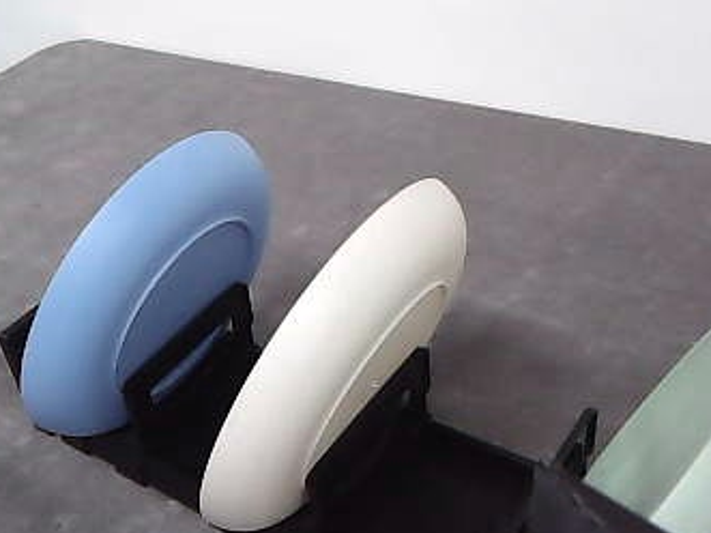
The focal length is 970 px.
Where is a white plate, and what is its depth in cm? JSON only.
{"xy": [381, 293], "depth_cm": 41.1}
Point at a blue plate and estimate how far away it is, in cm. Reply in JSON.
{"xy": [181, 231], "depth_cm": 49.8}
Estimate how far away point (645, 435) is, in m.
0.47
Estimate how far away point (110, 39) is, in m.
1.14
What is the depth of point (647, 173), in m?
0.73
